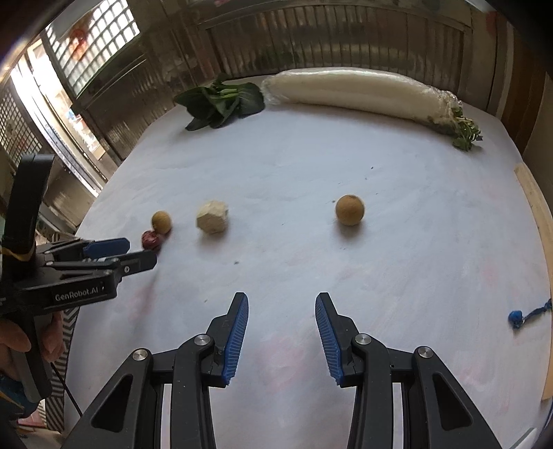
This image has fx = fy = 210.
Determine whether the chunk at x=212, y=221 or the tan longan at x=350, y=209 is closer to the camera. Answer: the tan longan
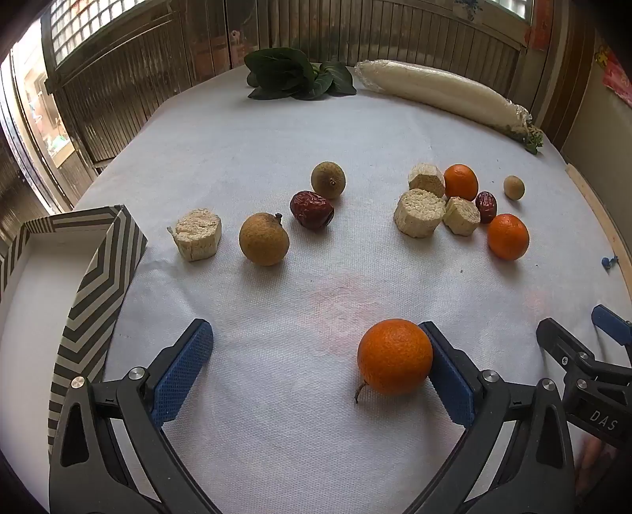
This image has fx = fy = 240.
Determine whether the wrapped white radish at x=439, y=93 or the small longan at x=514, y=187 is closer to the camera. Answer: the small longan
